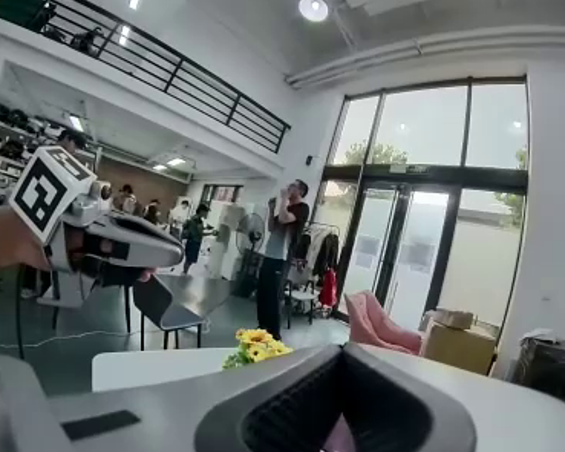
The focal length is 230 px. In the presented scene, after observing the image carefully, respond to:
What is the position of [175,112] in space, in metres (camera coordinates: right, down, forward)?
(-1.874, -1.876, 3.747)

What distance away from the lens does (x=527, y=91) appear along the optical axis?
76.40 inches

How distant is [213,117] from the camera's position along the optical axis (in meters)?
4.353

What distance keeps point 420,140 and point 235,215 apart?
4166 mm

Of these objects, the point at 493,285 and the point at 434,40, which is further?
the point at 434,40

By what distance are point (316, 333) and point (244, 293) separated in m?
1.730

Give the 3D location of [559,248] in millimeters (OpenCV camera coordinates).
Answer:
(2961, 244, 1383)

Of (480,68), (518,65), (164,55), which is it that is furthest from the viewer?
(164,55)

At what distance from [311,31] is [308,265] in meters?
5.168

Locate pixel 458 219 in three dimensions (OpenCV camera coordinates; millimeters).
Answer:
(2389, -100, 2582)

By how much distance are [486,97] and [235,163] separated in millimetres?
5034

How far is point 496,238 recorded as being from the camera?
2139 millimetres

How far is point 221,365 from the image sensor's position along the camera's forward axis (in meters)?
0.714

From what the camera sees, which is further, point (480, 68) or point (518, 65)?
point (480, 68)

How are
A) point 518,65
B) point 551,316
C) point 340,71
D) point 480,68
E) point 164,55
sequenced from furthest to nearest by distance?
point 340,71, point 164,55, point 480,68, point 518,65, point 551,316

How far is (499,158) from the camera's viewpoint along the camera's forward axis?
225.2cm

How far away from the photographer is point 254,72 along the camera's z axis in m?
4.684

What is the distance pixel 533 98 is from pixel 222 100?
5.298 metres

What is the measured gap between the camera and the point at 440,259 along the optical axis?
8.723 ft

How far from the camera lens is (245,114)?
4762mm

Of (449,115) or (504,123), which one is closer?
(504,123)

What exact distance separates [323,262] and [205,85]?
3953 millimetres

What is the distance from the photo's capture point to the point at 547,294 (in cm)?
140.8
